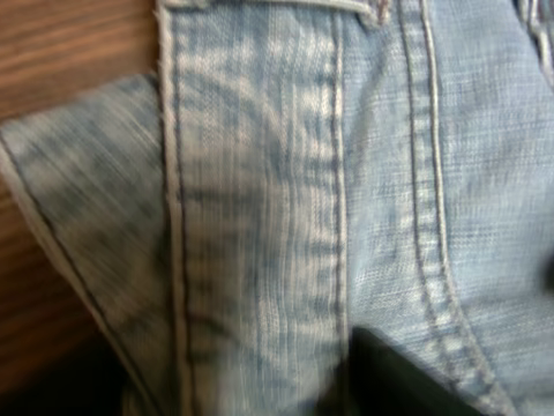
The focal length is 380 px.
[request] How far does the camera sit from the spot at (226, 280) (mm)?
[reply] 90 mm
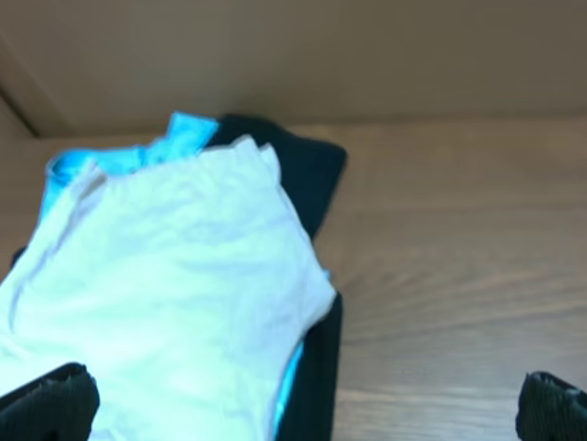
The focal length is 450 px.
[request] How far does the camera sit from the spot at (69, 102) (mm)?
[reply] 655 mm
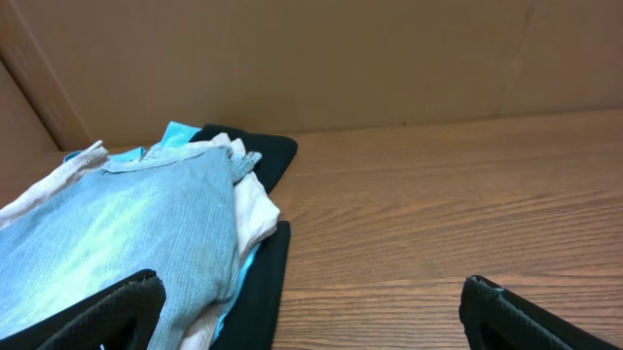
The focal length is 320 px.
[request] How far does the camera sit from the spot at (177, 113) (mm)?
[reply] 595 mm
